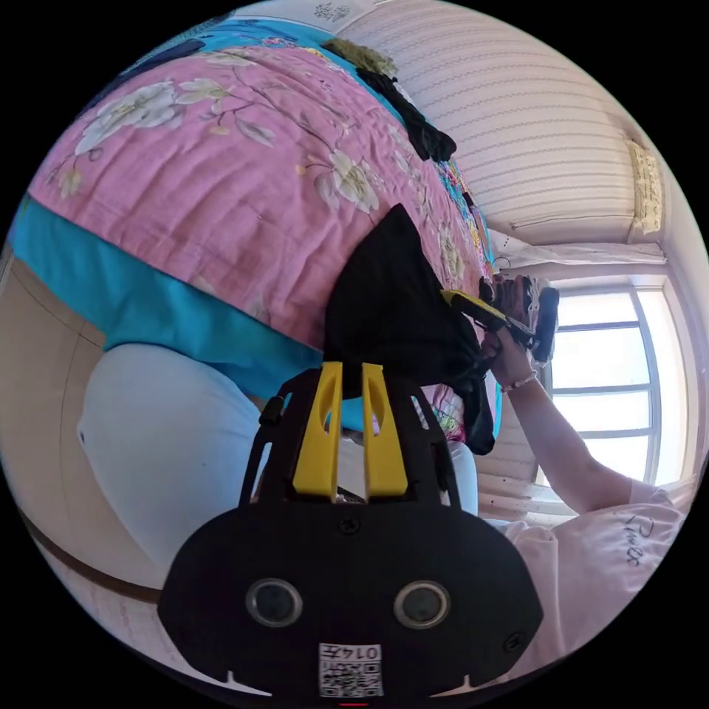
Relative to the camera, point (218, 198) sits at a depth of 110 mm.
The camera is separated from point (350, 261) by 210 mm.
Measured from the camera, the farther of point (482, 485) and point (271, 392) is point (482, 485).
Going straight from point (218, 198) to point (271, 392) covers 182 mm.
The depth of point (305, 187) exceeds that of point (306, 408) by 77 mm.
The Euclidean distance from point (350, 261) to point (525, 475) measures 1862 mm.
